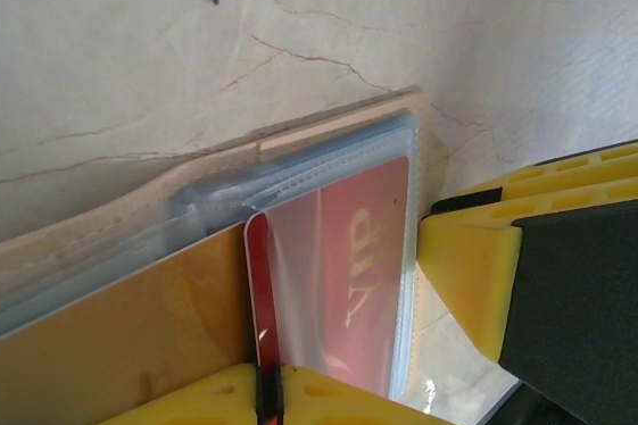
If the red card at (348, 275) and the tan wallet at (24, 259) swapped places, which one would move leftward in the picture, the red card at (348, 275) or the tan wallet at (24, 259)?
the red card

If the gold-orange card at (81, 356) and the red card at (348, 275) exchange spots in this image, where does the red card at (348, 275) sit relative to the gold-orange card at (81, 356), right or left?
left

Suppose the picture is rotated 270 degrees counterclockwise. Is the gold-orange card at (81, 356) then in the top or bottom half?
top

Assuming identical actual sizes, which would cover more pixels: the red card at (348, 275) or the tan wallet at (24, 259)?
the tan wallet

